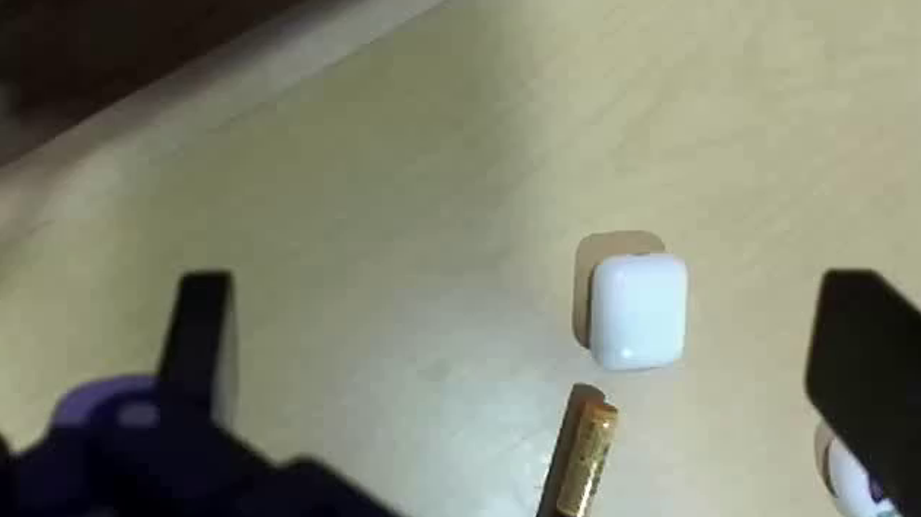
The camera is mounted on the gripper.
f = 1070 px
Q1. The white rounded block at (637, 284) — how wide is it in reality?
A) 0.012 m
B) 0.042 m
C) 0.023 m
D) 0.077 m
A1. B

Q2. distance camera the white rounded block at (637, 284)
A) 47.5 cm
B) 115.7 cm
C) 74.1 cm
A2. A

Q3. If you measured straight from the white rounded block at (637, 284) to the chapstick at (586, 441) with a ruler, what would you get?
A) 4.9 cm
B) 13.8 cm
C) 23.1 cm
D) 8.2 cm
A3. D

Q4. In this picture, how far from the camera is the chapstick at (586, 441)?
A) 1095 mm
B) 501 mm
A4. B

